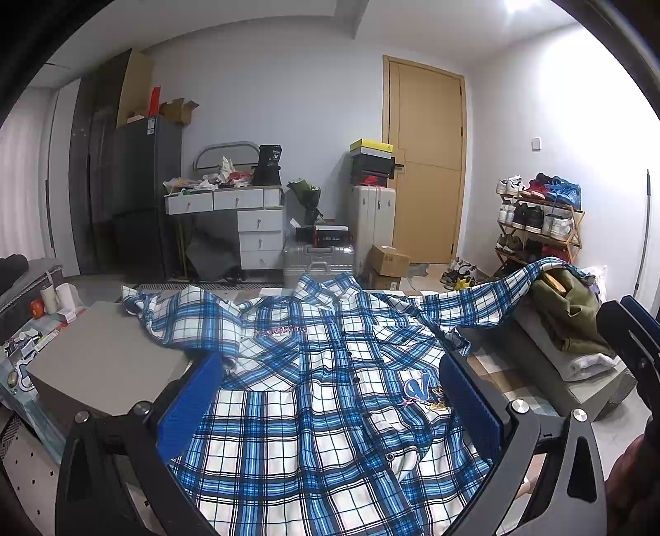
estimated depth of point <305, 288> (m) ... 0.7
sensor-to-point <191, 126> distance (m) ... 1.6
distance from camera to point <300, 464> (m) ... 0.2
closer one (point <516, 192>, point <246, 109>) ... point <516, 192>
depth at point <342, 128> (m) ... 1.8
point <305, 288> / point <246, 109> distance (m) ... 1.9
